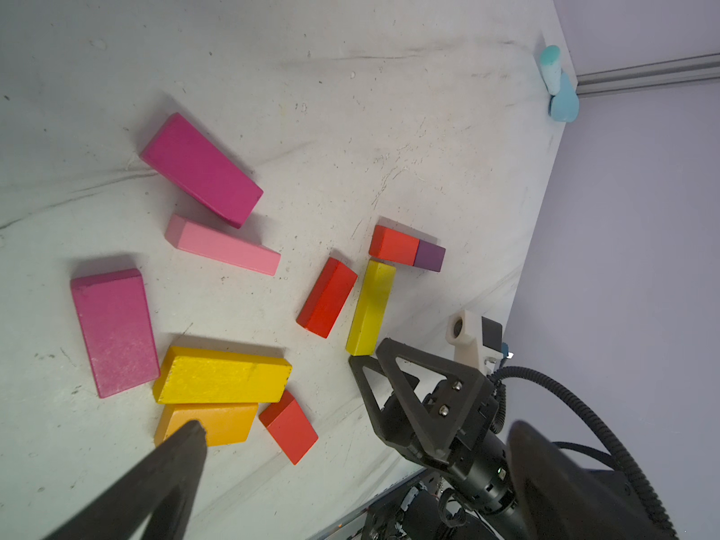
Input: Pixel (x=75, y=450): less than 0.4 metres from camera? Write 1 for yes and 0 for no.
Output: 1
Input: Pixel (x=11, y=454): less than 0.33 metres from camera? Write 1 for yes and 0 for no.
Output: 1
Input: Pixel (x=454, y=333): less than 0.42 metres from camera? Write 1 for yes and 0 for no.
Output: 1
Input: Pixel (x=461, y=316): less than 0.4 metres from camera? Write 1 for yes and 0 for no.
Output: 1
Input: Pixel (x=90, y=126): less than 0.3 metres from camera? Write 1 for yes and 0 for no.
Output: 1
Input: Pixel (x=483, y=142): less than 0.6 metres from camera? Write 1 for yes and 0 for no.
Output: 1
